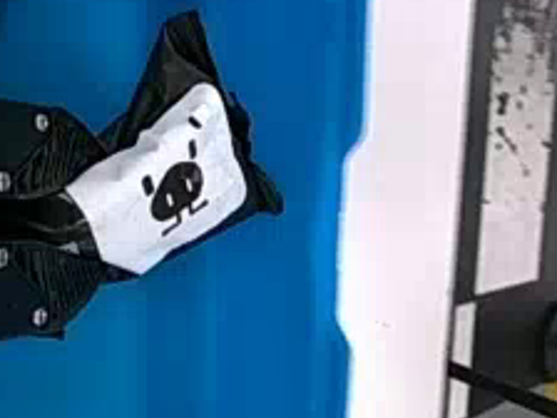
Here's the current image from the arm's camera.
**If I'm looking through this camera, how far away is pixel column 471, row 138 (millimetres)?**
Estimated at 1674mm.

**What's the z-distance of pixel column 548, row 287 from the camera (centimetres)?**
Roughly 210.1cm.

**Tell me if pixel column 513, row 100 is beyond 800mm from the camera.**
yes

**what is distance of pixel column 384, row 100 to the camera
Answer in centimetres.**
About 33.4cm.

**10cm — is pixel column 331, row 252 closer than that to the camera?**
no

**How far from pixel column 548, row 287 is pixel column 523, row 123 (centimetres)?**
It comes to 69.0cm.

